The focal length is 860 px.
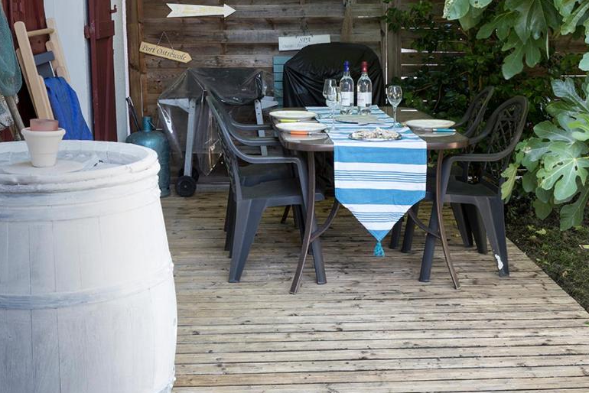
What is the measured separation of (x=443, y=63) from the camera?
20.2 ft

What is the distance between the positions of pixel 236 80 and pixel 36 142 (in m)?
4.22

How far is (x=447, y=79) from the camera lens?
19.5 feet

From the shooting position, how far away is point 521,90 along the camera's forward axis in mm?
5514

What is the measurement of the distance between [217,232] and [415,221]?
4.93 feet

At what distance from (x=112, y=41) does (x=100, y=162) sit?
405cm

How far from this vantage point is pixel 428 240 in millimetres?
4234

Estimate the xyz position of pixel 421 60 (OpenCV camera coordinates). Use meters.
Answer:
(0.95, -1.01, 6.35)

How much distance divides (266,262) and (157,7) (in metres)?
2.77

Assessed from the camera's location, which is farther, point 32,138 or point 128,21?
point 128,21

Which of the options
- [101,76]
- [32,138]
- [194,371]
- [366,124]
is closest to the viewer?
[32,138]

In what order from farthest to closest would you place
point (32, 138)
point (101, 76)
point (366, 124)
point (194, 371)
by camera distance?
point (101, 76)
point (366, 124)
point (194, 371)
point (32, 138)

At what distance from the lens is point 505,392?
118 inches

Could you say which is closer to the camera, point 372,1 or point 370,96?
point 370,96

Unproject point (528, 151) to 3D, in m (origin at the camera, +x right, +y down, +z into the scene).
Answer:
(0.93, -0.18, 3.38)

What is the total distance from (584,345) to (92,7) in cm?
367

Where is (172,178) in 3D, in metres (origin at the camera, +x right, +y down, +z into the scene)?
(-0.94, -0.14, 6.68)

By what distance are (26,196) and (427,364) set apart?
181 centimetres

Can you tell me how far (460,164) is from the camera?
197 inches

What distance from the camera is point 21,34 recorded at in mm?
3891

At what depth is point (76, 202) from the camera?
2014mm

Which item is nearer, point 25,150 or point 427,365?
point 25,150

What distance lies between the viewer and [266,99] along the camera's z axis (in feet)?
21.1
